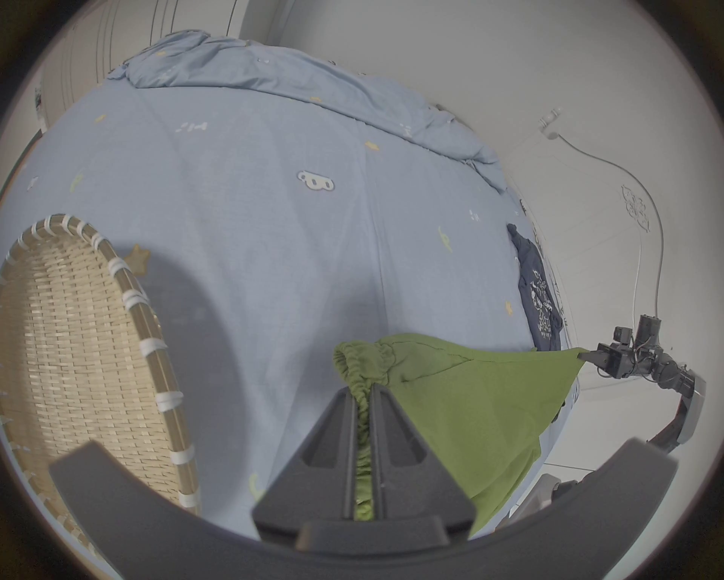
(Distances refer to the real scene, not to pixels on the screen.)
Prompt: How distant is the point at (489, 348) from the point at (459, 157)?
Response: 63.0 cm.

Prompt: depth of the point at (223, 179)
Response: 18.0 cm.

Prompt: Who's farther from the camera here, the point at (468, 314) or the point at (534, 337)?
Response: The point at (534, 337).

